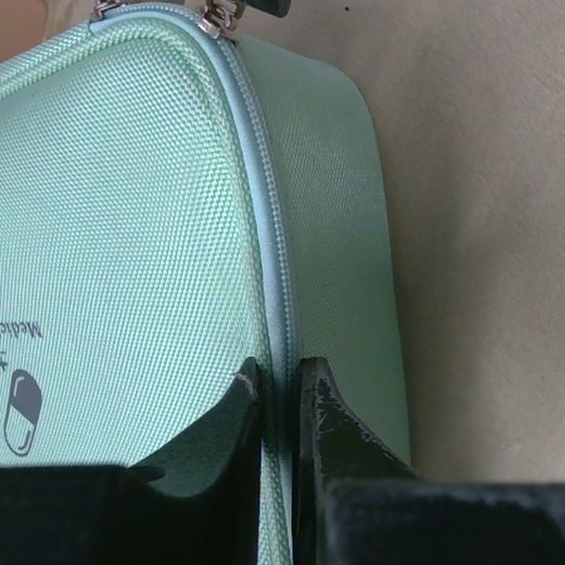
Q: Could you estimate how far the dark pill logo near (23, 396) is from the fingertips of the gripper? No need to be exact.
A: 11 centimeters
